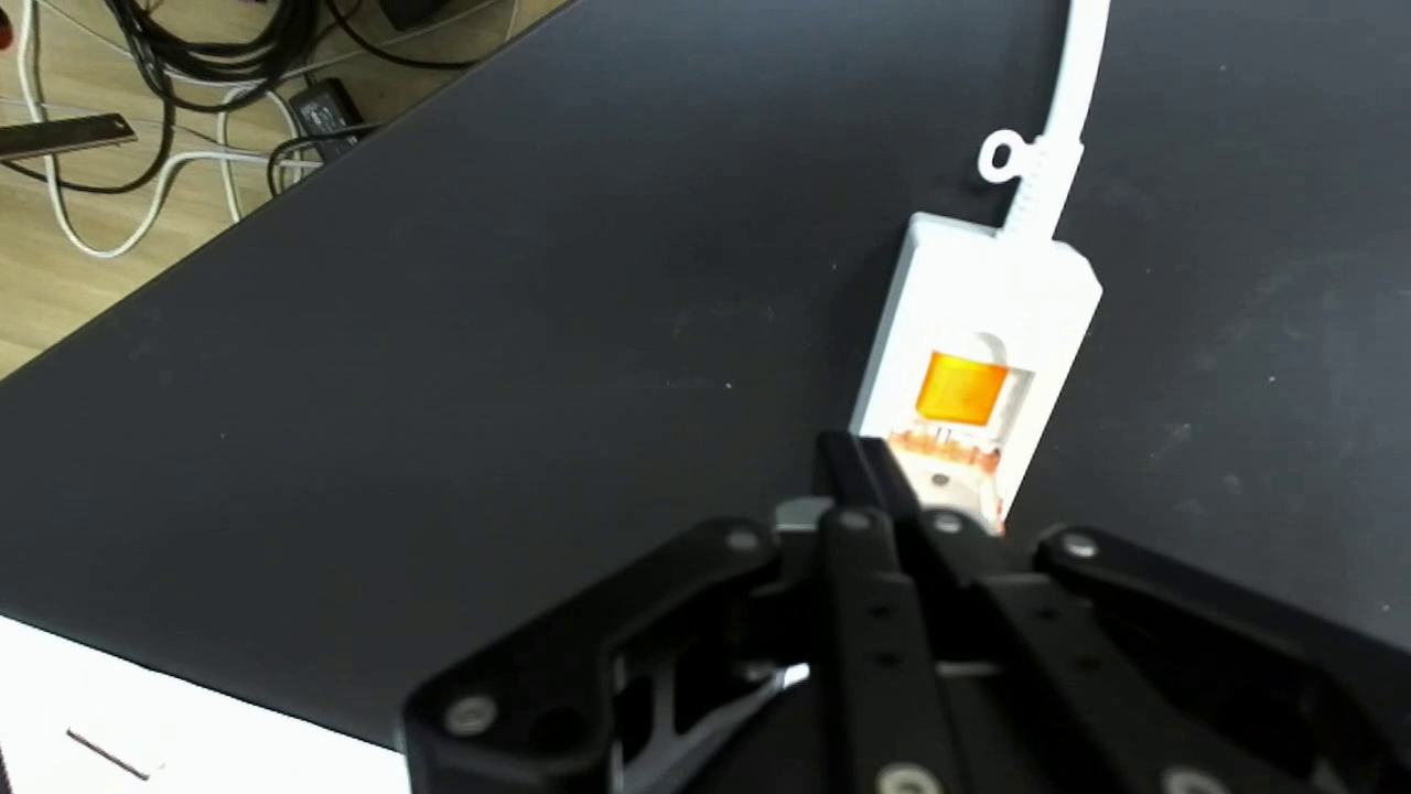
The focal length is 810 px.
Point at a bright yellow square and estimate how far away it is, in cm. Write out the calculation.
Location: (962, 384)
Edge pixels: (923, 384), (996, 399)
Apparent size = √((996 − 923)² + (399 − 384)²) = 75 px
Physical size ≈ 2.1 cm
Depth = focal length × physical size / apparent size = 810 × 2.1 / 75 = 22.7 cm
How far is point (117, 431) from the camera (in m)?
0.349
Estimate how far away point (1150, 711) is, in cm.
7.8
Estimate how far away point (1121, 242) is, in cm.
24.2
